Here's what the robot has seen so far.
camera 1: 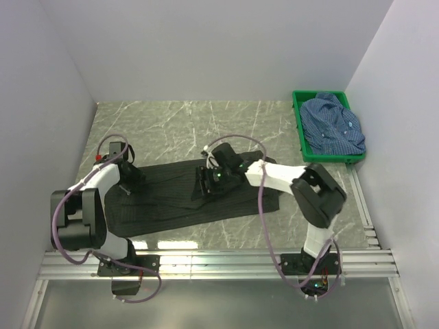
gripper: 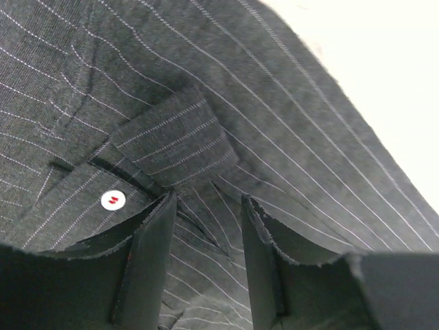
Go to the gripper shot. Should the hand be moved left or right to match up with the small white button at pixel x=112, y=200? Left
